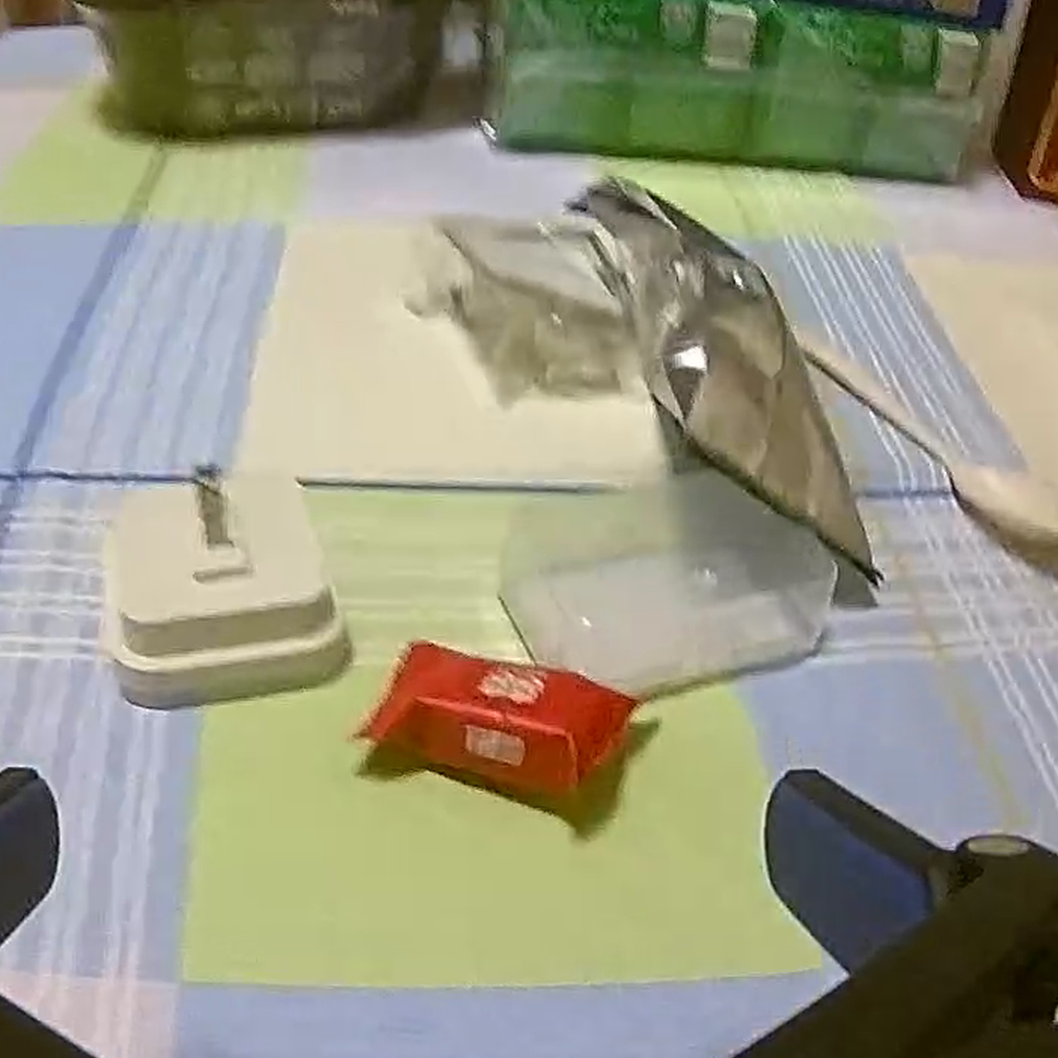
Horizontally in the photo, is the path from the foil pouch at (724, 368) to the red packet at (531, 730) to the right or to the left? left
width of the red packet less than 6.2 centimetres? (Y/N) Y
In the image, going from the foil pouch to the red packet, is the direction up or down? down
